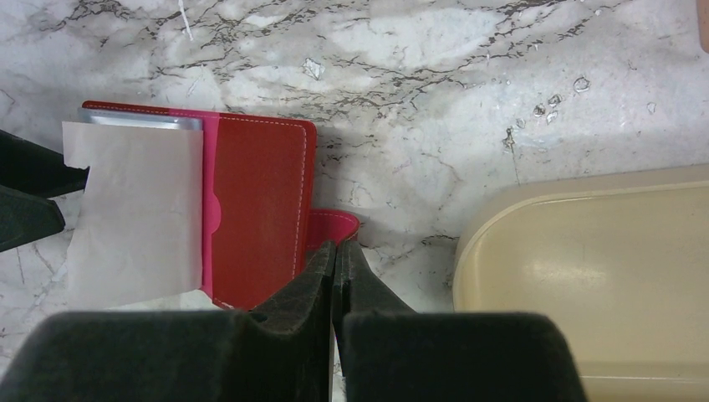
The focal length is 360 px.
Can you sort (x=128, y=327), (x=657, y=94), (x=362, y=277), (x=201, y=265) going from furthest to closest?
(x=201, y=265)
(x=657, y=94)
(x=362, y=277)
(x=128, y=327)

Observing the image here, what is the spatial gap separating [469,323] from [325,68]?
0.167 m

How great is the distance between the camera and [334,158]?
185 mm

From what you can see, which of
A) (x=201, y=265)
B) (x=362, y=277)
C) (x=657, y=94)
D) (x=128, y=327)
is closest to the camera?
(x=128, y=327)

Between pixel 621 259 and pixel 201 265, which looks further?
pixel 201 265

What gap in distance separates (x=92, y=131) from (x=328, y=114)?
106mm

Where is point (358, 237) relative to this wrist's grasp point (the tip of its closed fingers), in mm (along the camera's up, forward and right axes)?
(1, 39, 7)

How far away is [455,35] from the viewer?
6.36 inches

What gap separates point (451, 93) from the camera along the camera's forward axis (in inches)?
6.54

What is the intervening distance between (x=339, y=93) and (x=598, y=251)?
0.461ft

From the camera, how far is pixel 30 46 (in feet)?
0.728

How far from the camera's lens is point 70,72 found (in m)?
0.218

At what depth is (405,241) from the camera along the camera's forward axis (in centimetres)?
18.2

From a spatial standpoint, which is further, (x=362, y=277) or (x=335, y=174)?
(x=335, y=174)

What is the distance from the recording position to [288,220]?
165mm

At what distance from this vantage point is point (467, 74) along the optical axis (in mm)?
163

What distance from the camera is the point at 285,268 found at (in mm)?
169

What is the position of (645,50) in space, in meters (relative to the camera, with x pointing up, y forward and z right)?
(0.062, 0.145, 0.117)

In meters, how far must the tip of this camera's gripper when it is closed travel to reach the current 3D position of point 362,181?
0.046

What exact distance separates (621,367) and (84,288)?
0.831ft

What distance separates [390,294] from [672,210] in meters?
0.140

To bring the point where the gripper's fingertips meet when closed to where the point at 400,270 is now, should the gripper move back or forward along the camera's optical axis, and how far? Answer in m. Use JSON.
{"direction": "forward", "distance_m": 0.036}

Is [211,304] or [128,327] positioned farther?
[211,304]

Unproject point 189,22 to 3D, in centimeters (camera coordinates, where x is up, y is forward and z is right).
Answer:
(9.7, 19.3, -9.0)

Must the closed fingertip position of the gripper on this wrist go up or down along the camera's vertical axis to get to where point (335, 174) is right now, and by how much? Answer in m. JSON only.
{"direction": "up", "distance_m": 0.033}

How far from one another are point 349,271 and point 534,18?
13.4cm

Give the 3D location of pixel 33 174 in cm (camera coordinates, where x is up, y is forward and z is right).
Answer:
(1.6, 19.3, -17.4)
